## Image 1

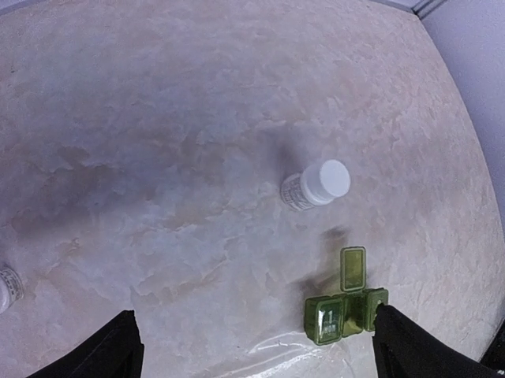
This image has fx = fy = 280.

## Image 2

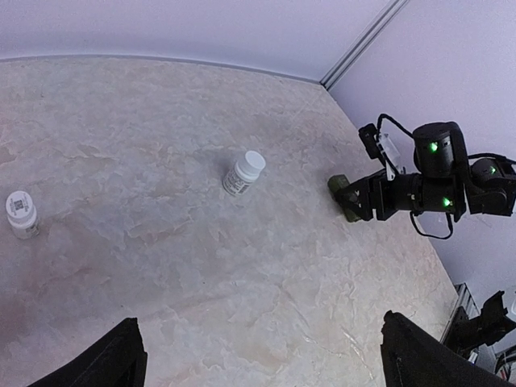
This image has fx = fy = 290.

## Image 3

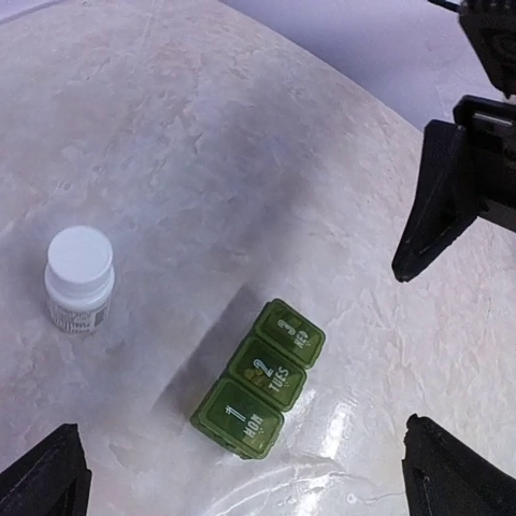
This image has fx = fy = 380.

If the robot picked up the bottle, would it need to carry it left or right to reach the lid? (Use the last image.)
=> right
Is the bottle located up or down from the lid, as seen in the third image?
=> up
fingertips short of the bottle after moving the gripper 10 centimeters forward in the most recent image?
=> no
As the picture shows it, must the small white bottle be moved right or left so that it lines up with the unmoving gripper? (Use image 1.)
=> left
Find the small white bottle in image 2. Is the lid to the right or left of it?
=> left
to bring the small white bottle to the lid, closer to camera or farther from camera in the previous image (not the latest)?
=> closer
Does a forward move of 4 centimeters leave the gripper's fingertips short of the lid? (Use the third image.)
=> yes
